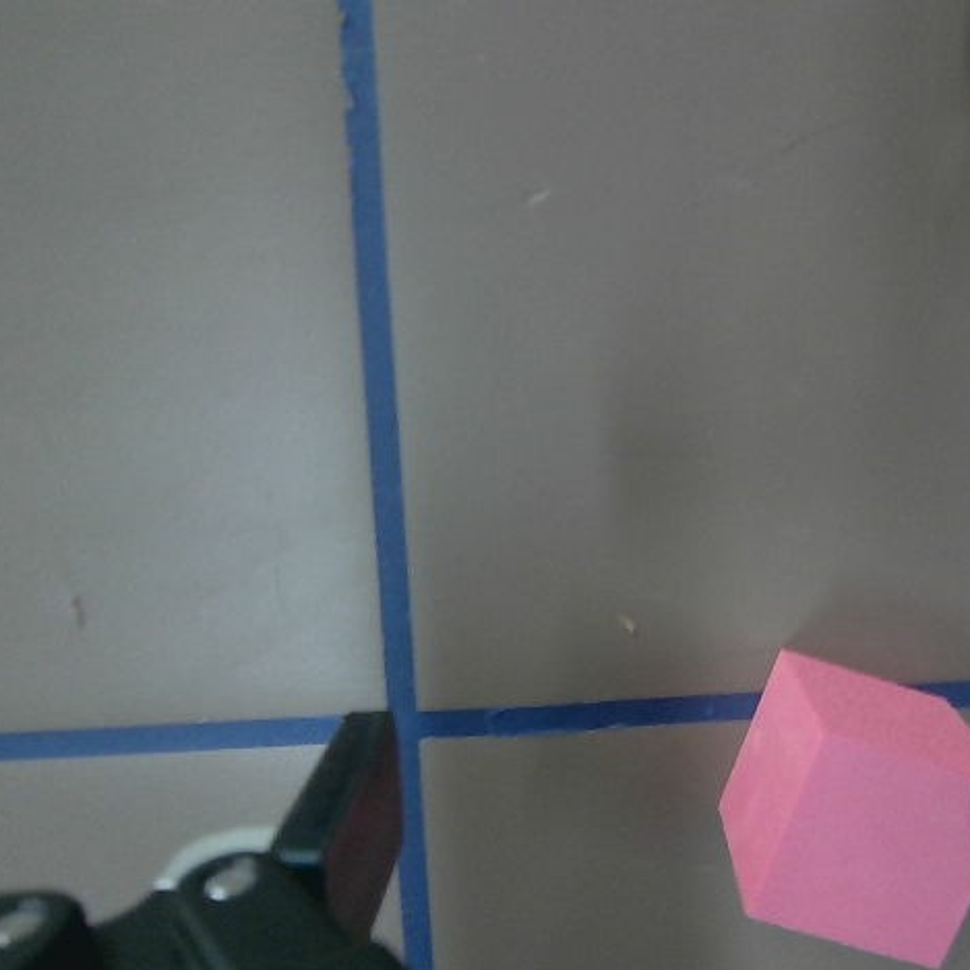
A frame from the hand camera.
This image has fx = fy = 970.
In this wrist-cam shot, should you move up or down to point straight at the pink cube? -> Down.
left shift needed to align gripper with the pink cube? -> Nope.
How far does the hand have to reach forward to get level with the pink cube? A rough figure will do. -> 93mm.
